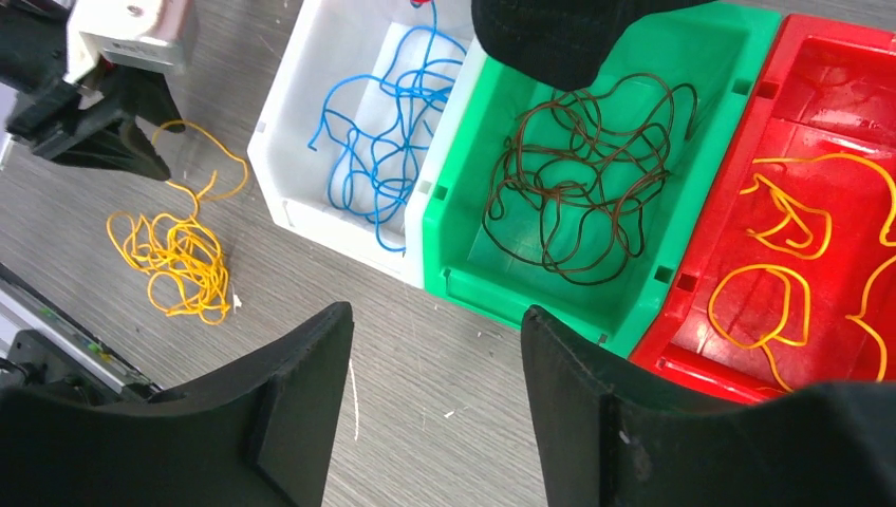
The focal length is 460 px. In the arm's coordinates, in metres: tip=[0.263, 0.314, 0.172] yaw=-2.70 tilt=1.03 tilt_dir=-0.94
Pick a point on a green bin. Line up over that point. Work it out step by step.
Green bin: at (701, 44)
Where the gripper would land: (499, 316)
Error right in the picture ≈ 0.107 m
Error up in the picture ≈ 0.131 m
Picture right, in the arm's axes = (cos(yaw), sin(yaw)) = (cos(-2.70), sin(-2.70)) = (-0.904, -0.427)
Picture up, in the arm's axes = (-sin(yaw), cos(yaw)) = (0.427, -0.904)
Move = error right * picture right + error up * picture up = 0.107 * (-0.904, -0.427) + 0.131 * (0.427, -0.904) = (-0.041, -0.164) m
Target = tip + move = (0.263, 0.314) + (-0.041, -0.164) = (0.222, 0.150) m
Distance to move = sqrt((-0.041)^2 + (-0.164)^2) = 0.169 m
Already lined up (within 0.02 m)? 0.169 >= 0.02, so no
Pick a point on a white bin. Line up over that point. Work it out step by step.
White bin: at (350, 31)
Where the gripper would land: (499, 316)
Error right in the picture ≈ -0.092 m
Error up in the picture ≈ 0.186 m
Picture right, in the arm's axes = (cos(yaw), sin(yaw)) = (cos(-2.70), sin(-2.70)) = (-0.904, -0.427)
Picture up, in the arm's axes = (-sin(yaw), cos(yaw)) = (0.427, -0.904)
Move = error right * picture right + error up * picture up = -0.092 * (-0.904, -0.427) + 0.186 * (0.427, -0.904) = (0.163, -0.129) m
Target = tip + move = (0.263, 0.314) + (0.163, -0.129) = (0.426, 0.185) m
Distance to move = sqrt(0.163^2 + (-0.129)^2) = 0.208 m
Already lined up (within 0.02 m)? 0.208 >= 0.02, so no
